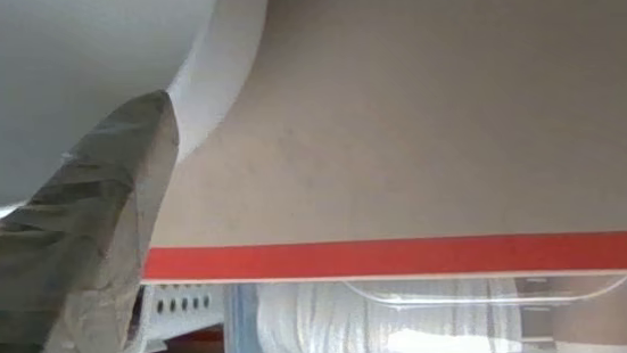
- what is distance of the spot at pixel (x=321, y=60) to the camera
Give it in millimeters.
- Approximately 210 mm.
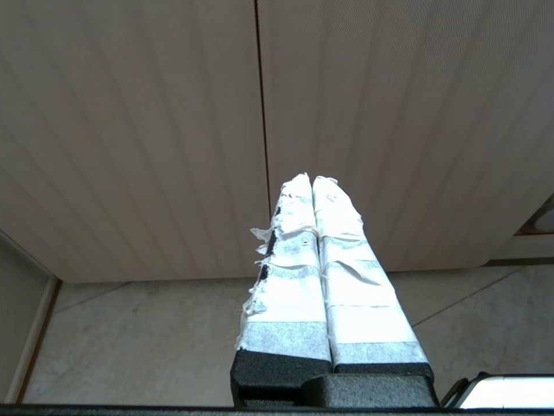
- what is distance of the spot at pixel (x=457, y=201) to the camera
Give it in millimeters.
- Approximately 567 mm.
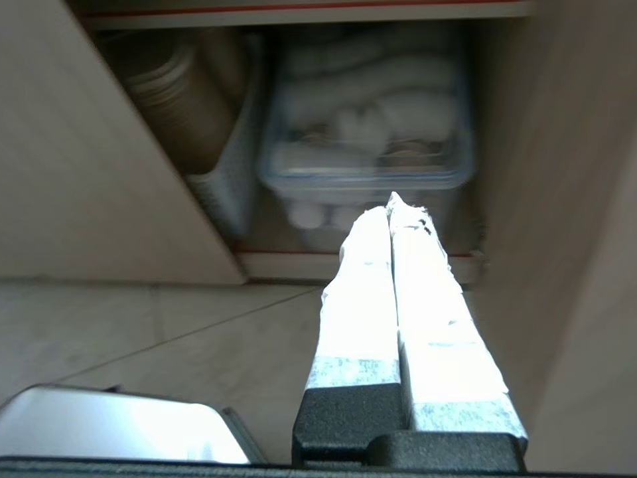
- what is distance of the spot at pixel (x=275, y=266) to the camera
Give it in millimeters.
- Approximately 798 mm.
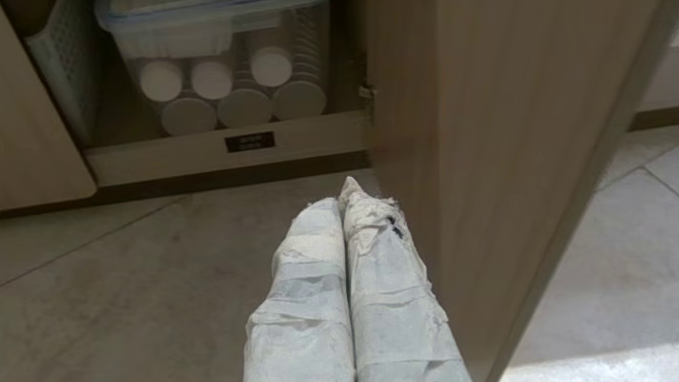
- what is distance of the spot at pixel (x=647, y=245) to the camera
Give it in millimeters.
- Approximately 889 mm.
